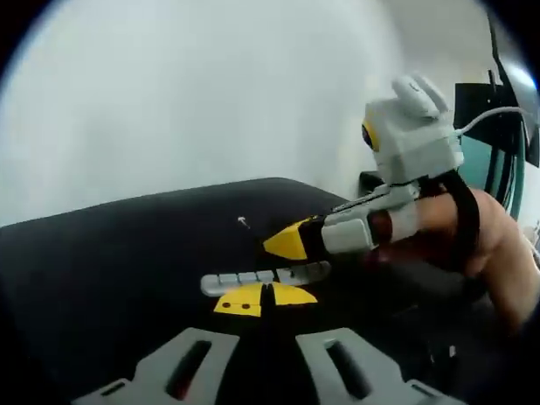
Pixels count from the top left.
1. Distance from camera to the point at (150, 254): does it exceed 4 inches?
Yes.
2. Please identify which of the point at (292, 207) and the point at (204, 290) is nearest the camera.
The point at (204, 290).
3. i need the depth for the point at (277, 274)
6.3 inches.
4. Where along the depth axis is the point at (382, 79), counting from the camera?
32.0 inches.
